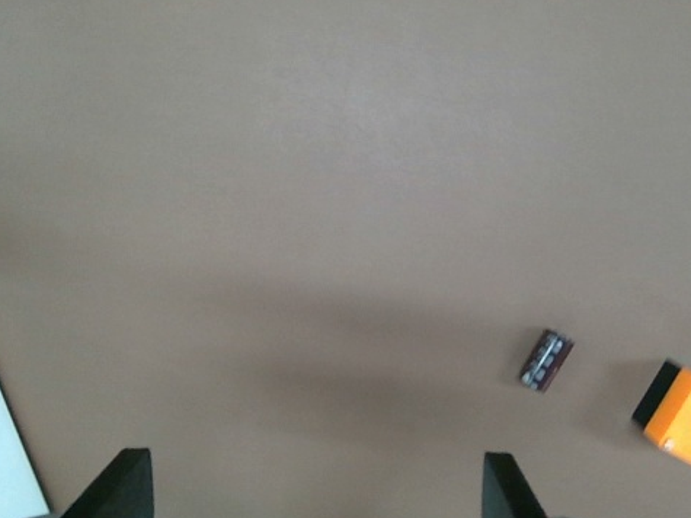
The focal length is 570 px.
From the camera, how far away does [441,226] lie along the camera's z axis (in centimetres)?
57.7

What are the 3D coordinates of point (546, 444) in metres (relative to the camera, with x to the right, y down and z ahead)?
(0.218, 0.201, 0.601)

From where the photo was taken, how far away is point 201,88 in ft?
1.885

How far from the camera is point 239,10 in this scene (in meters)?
0.562

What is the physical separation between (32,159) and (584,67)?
572mm

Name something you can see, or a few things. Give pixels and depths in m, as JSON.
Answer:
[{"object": "small black block", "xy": [546, 360], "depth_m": 0.563}]

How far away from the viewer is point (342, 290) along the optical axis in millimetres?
594

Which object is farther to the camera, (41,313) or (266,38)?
(41,313)

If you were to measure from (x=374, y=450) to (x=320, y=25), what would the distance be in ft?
1.473

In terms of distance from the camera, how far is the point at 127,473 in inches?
5.32

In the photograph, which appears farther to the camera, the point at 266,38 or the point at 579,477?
the point at 579,477

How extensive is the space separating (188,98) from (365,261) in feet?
0.807

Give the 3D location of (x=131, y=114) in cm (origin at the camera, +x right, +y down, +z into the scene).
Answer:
(-22.0, -14.9, 58.3)

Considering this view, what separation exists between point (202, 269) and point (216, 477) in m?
0.237

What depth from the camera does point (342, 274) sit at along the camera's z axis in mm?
591

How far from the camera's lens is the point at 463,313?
588 mm

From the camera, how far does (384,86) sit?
1.844ft
